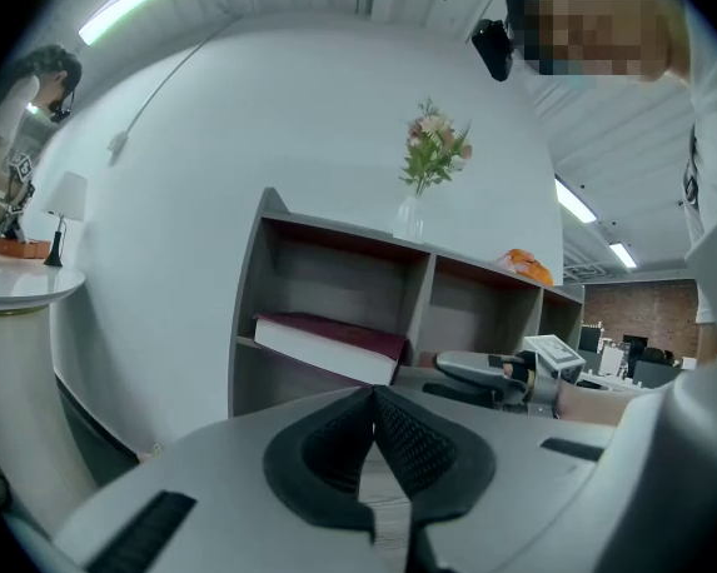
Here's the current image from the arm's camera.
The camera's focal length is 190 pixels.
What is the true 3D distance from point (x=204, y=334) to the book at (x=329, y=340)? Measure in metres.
0.403 m
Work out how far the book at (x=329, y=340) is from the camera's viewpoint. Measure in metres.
0.239 m
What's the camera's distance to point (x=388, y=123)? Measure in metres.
0.478 m
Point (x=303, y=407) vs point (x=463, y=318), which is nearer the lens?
Point (x=303, y=407)
